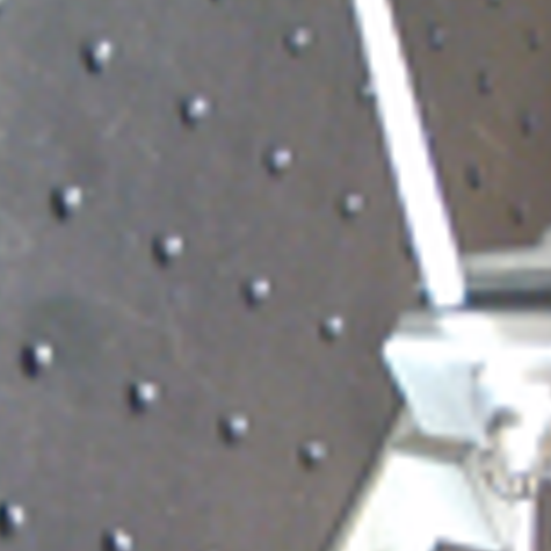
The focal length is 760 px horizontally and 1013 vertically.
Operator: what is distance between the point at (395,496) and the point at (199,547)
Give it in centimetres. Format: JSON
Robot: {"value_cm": 6.0}
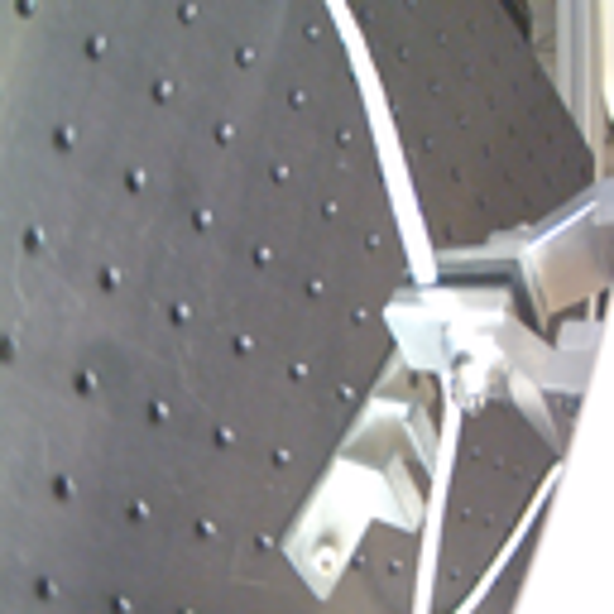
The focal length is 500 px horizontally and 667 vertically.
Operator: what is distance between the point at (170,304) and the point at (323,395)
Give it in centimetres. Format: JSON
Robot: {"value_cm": 6.8}
